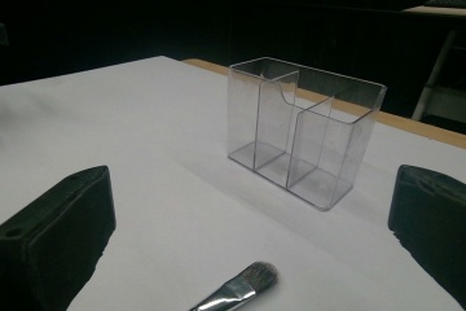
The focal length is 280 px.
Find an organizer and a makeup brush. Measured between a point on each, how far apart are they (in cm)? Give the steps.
Organizer: pixel (278, 136), depth ≈ 25.0 cm
Makeup brush: pixel (256, 279), depth ≈ 18.3 cm
Gap in the image plane ≈ 10.1 cm
Depth gap = 25.0 - 18.3 = 6.7 cm
Straight-line distance = √(gap in the image plane² + depth gap²) = √(10.1² + 6.7²) = 12.1 cm
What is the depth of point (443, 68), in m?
1.355
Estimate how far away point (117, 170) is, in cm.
29.4
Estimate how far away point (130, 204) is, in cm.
25.2
